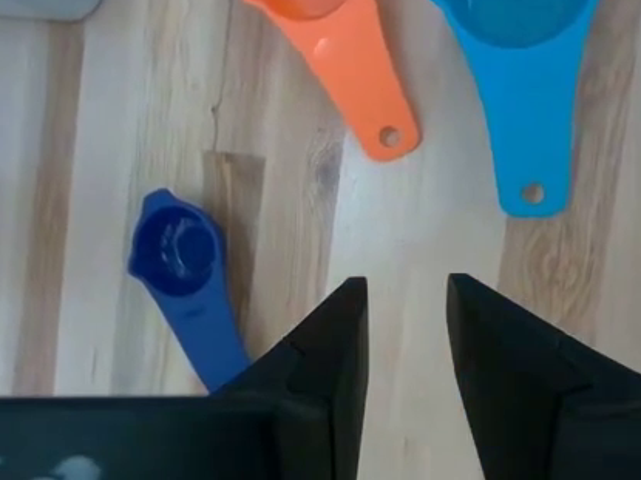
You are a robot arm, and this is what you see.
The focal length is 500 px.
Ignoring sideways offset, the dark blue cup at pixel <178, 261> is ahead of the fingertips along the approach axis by 15.8cm.
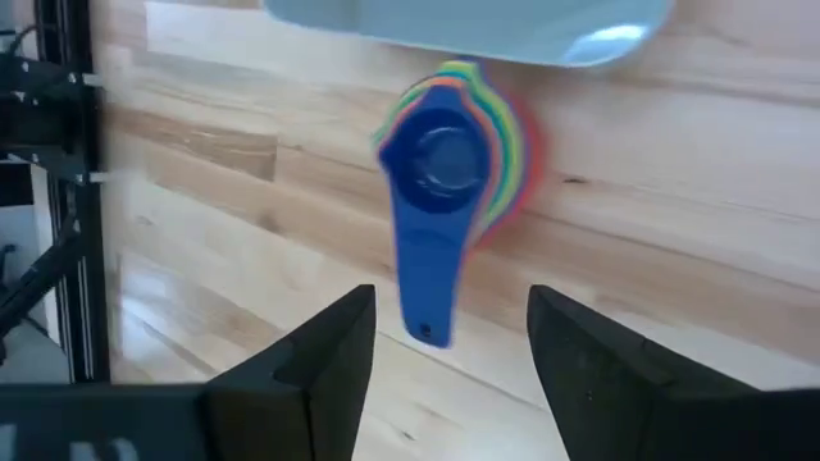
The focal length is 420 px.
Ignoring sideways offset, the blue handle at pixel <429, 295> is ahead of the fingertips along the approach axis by 9.3cm.
